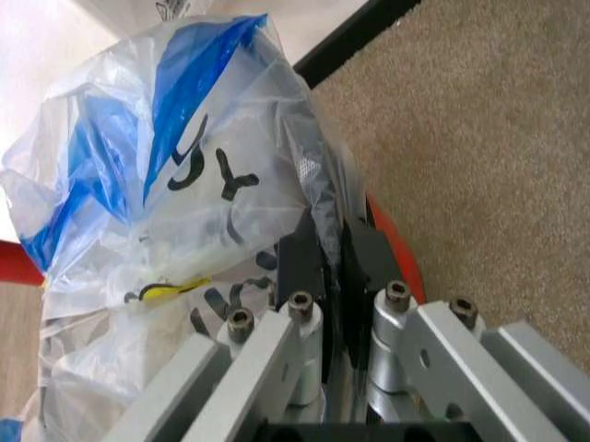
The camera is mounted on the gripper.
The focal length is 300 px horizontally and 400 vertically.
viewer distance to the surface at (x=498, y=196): 13.4 in
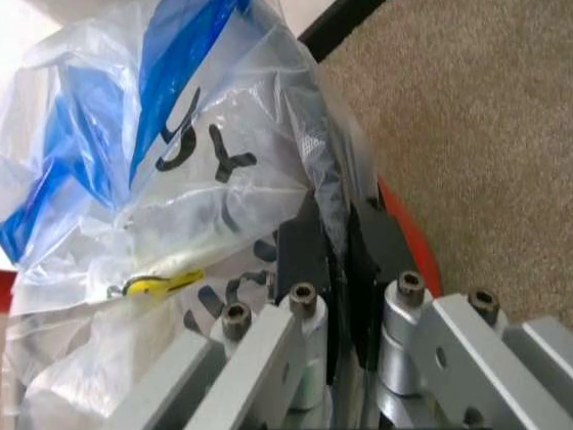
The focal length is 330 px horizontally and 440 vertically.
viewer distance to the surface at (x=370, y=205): 4.6 in
